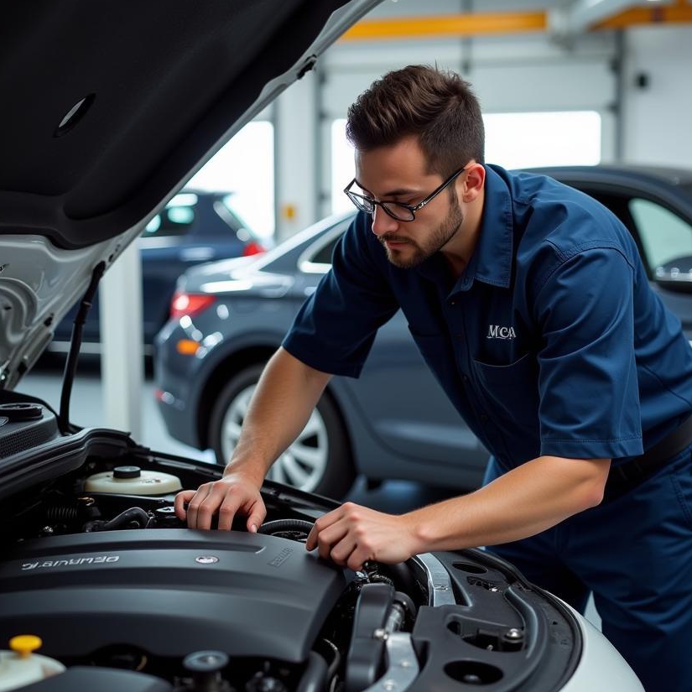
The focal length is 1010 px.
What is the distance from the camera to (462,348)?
70.5 inches

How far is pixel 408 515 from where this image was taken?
1429mm

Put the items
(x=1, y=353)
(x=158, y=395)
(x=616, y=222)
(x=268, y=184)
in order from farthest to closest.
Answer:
(x=268, y=184) → (x=158, y=395) → (x=1, y=353) → (x=616, y=222)

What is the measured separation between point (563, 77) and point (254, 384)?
7.48 metres

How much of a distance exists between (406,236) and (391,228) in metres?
0.03

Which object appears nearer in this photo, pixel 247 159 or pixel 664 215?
pixel 664 215

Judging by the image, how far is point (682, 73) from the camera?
9.81 m

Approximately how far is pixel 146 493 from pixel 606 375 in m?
0.77

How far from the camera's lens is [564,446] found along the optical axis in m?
1.47

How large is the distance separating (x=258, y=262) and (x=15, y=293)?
2.25m

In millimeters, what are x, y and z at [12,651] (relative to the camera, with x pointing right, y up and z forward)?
(-380, -348, 1154)

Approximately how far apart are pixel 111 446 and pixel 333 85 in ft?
31.8

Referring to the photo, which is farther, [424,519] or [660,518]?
[660,518]

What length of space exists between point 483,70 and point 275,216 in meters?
2.83

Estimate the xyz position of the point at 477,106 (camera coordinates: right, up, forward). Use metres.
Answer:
(0.21, 0.39, 1.64)

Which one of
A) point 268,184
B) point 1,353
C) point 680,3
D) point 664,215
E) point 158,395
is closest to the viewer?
point 1,353

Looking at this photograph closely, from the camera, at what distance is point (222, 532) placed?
145 centimetres

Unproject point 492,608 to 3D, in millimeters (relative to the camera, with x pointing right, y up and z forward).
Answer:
(201, -359, 1389)

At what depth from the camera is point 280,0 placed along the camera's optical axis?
1.57m

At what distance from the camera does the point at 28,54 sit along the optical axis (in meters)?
1.26

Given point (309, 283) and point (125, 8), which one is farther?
point (309, 283)

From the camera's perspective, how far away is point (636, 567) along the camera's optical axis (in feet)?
5.80

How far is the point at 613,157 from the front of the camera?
10151 mm
